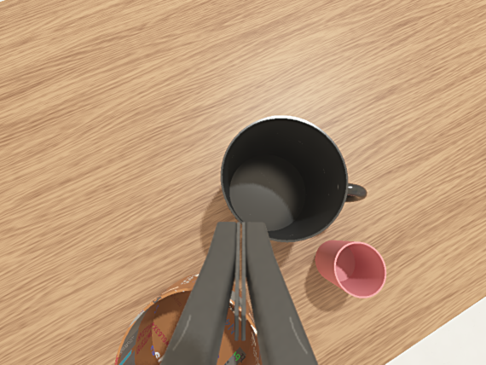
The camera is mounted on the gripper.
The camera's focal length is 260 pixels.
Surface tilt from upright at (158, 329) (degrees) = 90
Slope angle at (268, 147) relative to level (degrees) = 85
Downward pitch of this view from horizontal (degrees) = 80
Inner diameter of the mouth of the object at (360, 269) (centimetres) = 4
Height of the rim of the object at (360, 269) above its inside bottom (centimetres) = 5
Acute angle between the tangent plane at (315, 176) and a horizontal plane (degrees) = 86
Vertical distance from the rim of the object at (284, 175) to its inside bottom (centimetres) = 9
